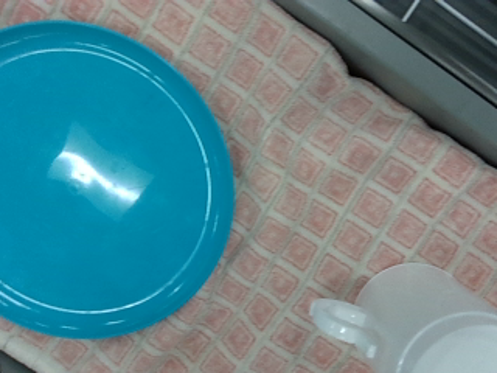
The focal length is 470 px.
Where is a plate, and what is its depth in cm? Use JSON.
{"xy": [117, 187], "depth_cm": 26.8}
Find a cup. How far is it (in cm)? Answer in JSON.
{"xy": [415, 322], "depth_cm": 21.2}
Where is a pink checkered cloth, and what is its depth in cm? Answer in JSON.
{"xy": [353, 190], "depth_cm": 27.0}
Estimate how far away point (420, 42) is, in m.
0.24
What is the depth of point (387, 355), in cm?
21.7
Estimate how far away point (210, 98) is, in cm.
26.5
